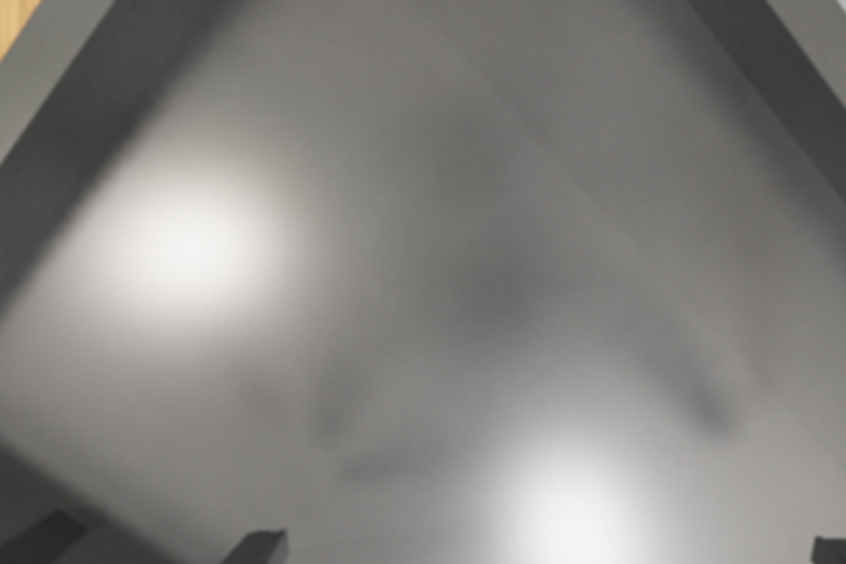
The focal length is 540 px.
<question>Project the fingertip-to-tray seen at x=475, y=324 vector onto the approach axis: how long is it? In centimeters, please.</question>
<answer>2.0</answer>
<question>What tool-frame translation puts the tip on point x=386, y=459? In centimeters, please. Use signs: + is right and up and forward.</question>
<answer>-3.6, 0.7, 2.1</answer>
<question>Sideways adjustment for the tray? In centimeters, please. Positive means right.</question>
<answer>-1.5</answer>
